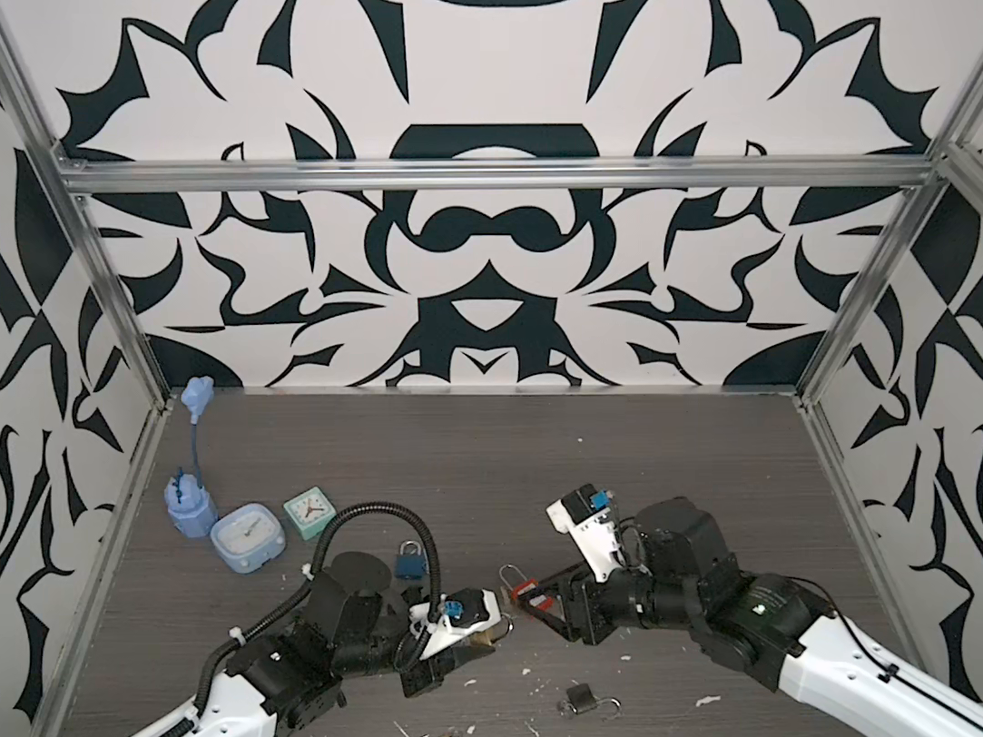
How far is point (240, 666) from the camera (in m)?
0.58
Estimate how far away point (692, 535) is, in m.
0.57
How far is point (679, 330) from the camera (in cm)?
120.5
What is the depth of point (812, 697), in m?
0.53
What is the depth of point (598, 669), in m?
0.92
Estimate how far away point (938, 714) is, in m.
0.47
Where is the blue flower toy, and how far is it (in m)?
(191, 512), 0.999 m
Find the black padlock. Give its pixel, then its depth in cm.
(581, 698), 88.5 cm
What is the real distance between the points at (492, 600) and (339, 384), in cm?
71.5
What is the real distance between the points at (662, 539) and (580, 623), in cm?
12.5
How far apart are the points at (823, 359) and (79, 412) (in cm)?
123.1
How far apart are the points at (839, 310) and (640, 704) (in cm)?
75.0
